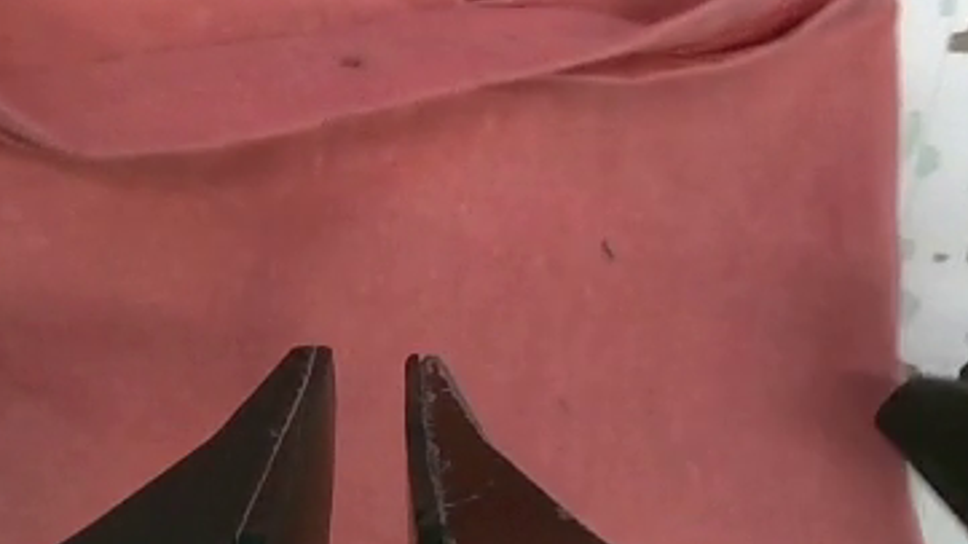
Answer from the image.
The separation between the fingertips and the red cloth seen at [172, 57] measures 9 centimeters.
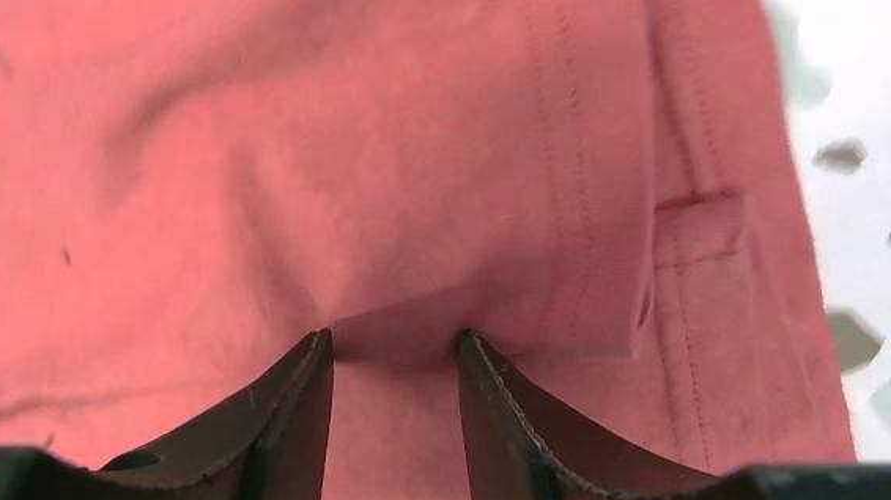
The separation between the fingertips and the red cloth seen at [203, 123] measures 7 centimeters.
